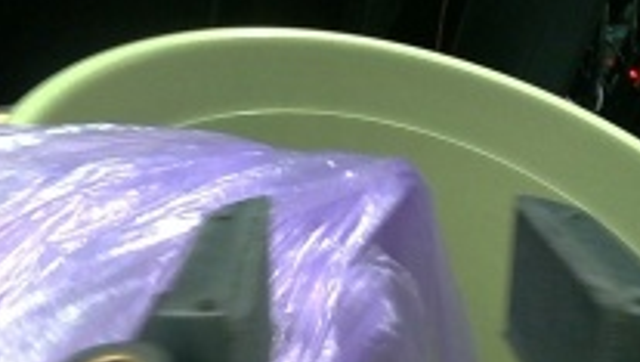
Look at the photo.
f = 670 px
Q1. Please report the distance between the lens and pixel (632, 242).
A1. about 23.5 cm

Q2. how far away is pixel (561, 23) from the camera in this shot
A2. about 157.7 cm

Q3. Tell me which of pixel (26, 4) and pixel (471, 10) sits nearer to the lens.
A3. pixel (26, 4)

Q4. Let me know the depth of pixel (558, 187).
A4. about 25.7 cm

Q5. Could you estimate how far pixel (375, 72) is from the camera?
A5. about 26.6 cm

